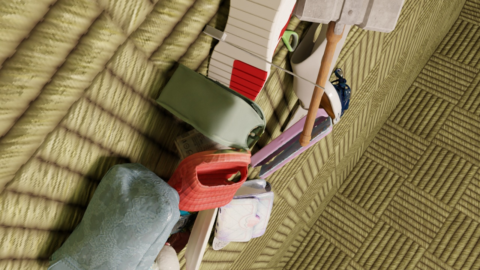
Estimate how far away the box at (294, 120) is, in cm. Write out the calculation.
Endpoints: (304, 109), (283, 132)
Physical size ≈ 8.2 cm
Size in the image = √((304 - 283)² + (132 - 109)²) = 31 px
Focal length ≈ 340 px
Distance from the camera = focal length × physical size / size in the image = 340 × 8.2 / 31 = 89.9 cm
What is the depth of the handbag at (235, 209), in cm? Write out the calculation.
Endpoints: (246, 180), (246, 241)
Physical size ≈ 14.7 cm
Size in the image = 241 - 180 = 61 px
Distance from the camera = focal length × physical size / size in the image = 340 × 14.7 / 61 = 81.9 cm
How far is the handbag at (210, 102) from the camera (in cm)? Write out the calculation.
Endpoints: (165, 84), (259, 138)
Physical size ≈ 14.6 cm
Size in the image = √((259 - 165)² + (138 - 84)²) = 108 px
Distance from the camera = focal length × physical size / size in the image = 340 × 14.6 / 108 = 46.0 cm
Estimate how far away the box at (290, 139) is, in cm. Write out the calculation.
Endpoints: (252, 167), (327, 114)
Physical size ≈ 21.3 cm
Size in the image = √((327 - 252)² + (167 - 114)²) = 92 px
Distance from the camera = focal length × physical size / size in the image = 340 × 21.3 / 92 = 78.7 cm
